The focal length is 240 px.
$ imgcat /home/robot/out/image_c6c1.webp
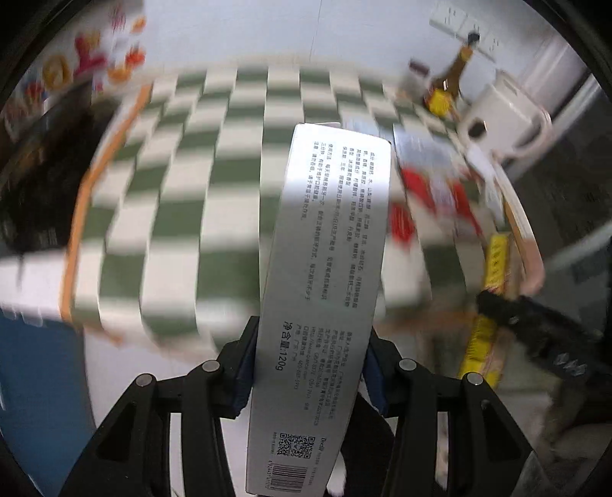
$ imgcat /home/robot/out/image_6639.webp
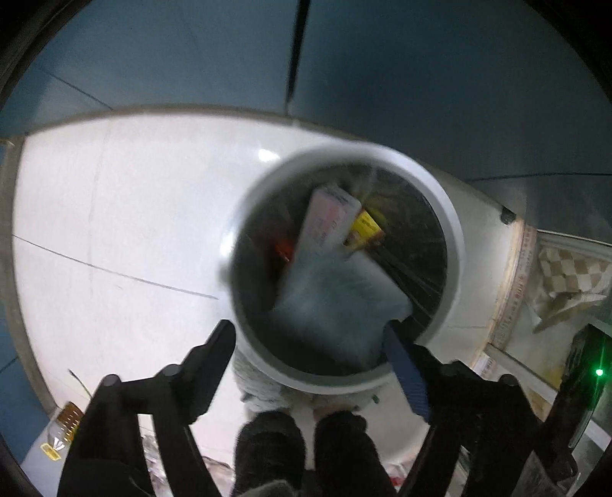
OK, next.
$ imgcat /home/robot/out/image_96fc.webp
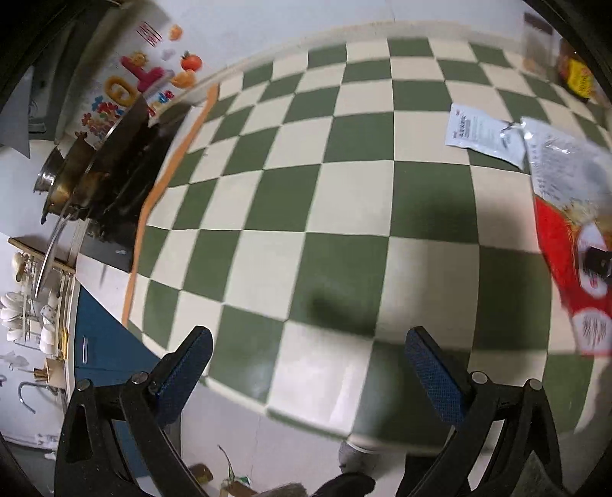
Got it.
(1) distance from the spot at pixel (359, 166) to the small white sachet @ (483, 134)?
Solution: approx 0.146 m
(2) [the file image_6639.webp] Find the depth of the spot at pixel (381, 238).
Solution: 0.371 m from the camera.
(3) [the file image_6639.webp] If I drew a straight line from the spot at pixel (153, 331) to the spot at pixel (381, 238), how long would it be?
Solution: Close to 0.570 m.
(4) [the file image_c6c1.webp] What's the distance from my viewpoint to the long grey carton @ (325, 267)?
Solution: It's about 0.097 m away.
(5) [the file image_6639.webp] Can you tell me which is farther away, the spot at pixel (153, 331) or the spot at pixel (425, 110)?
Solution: The spot at pixel (153, 331) is farther.
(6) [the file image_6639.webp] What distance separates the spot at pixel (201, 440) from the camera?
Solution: I'd estimate 0.578 m.
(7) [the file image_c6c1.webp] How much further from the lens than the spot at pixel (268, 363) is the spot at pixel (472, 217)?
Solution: 0.287 m more distance.
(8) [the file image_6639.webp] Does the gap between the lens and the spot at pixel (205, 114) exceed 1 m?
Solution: no
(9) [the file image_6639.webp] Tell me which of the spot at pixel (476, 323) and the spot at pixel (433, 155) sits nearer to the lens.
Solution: It's the spot at pixel (433, 155).
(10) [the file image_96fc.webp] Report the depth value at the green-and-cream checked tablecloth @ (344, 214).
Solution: Close to 0.200 m.
